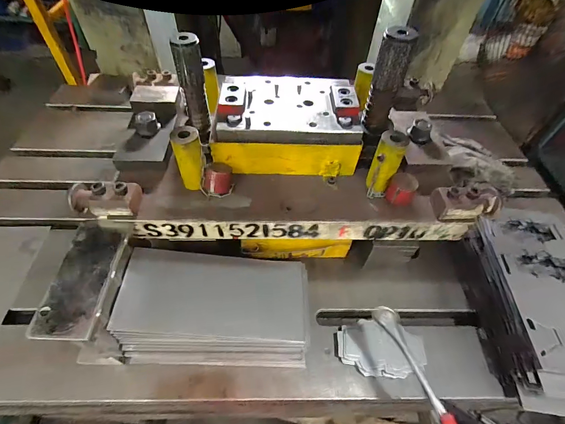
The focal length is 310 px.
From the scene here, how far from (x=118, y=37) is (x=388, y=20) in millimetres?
762

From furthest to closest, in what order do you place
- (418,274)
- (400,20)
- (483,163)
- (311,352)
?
(400,20), (483,163), (418,274), (311,352)

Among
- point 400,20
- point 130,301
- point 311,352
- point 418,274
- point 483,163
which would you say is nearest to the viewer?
point 130,301

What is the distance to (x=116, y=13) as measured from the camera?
2.557 ft

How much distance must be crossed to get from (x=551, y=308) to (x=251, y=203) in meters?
0.484

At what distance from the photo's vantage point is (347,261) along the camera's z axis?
1.886 feet

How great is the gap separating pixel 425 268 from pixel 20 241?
0.794m

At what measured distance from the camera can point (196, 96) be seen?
0.474 m

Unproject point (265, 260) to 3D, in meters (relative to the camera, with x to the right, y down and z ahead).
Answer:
(-0.030, 0.084, 0.541)

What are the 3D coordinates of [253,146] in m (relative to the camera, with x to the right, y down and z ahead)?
(-0.045, -0.103, 0.481)

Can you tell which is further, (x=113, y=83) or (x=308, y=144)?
(x=113, y=83)

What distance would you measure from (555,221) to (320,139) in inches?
17.48

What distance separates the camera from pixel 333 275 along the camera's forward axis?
560 mm

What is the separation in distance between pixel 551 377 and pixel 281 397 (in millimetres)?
412

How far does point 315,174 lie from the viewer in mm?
520

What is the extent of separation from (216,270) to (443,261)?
431mm

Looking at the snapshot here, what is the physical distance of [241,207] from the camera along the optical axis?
47.5 cm

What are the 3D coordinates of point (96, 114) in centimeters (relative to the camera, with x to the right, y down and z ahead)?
(-50.5, -26.6, 83.9)

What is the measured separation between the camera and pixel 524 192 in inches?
28.56

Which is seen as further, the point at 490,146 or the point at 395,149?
the point at 490,146

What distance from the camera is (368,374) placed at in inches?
17.62

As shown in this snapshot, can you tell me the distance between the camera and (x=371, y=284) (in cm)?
55.1

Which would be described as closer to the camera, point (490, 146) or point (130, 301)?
point (130, 301)
